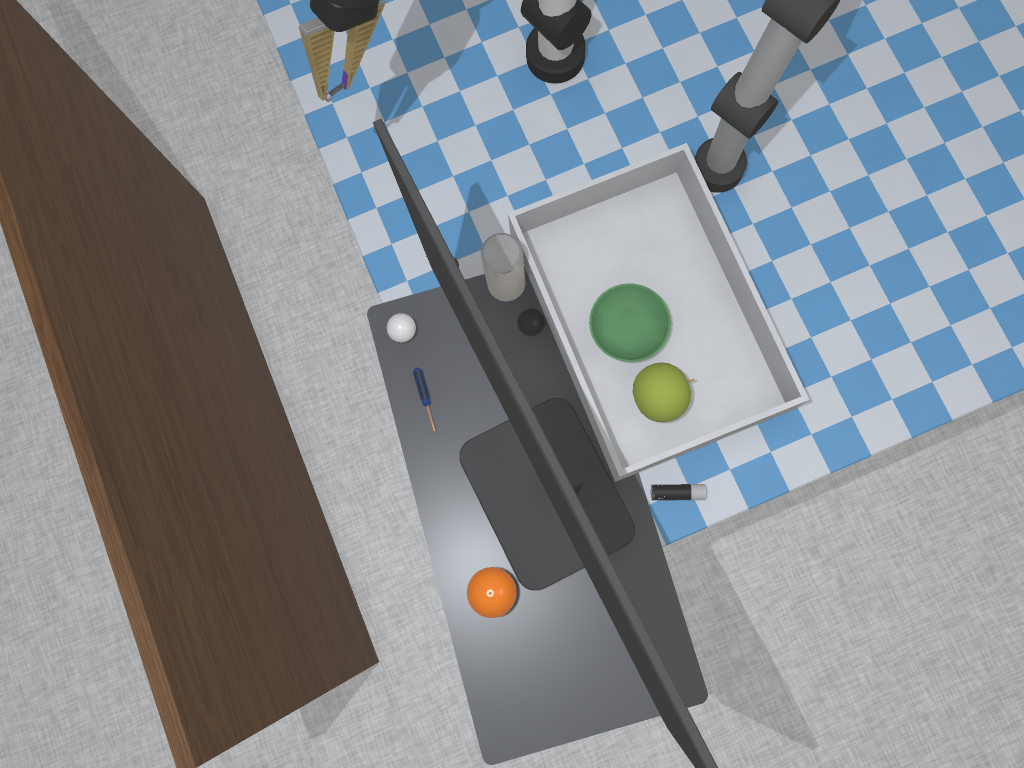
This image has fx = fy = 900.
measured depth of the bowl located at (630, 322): 1.24m
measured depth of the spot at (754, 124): 1.08m
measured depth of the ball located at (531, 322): 1.21m
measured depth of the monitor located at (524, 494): 1.19m
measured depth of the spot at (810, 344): 1.23m
